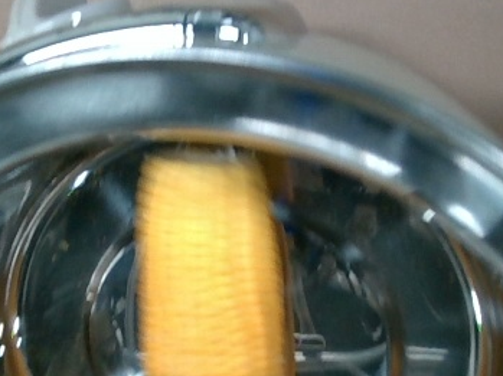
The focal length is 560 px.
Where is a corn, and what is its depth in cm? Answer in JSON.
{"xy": [216, 352], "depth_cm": 15.8}
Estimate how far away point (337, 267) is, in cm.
21.7
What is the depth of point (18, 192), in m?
0.173
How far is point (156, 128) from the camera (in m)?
0.122
